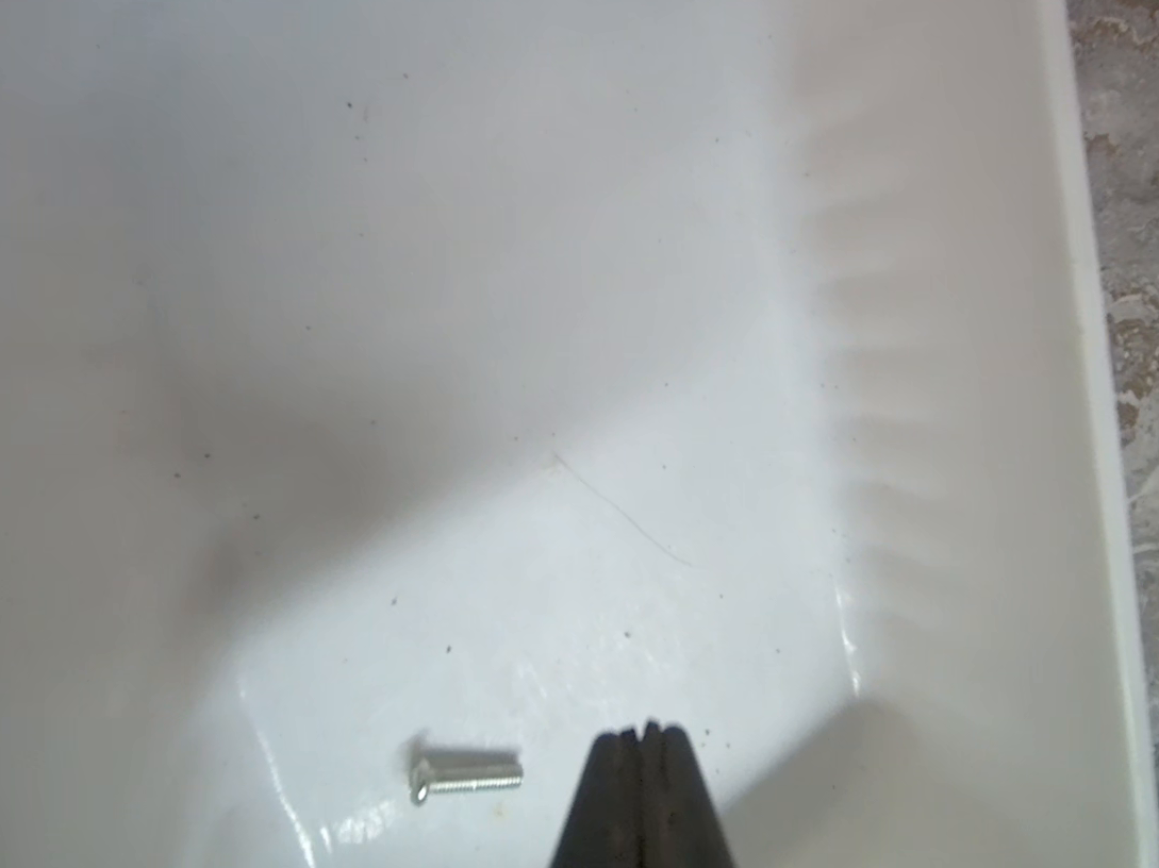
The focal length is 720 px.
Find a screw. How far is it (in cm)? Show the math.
Position in the image: (448, 770)
Endpoints: (409, 780), (516, 761)
Span in pixels = √((516 − 409)² + (780 − 761)²) = 109 px
Physical span ≈ 2.1 cm
Depth = focal length × physical span ÷ span in pixels = 720 × 2.1 ÷ 109 = 13.9 cm
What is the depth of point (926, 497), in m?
0.157
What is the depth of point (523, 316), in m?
0.146
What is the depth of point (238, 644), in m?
0.129
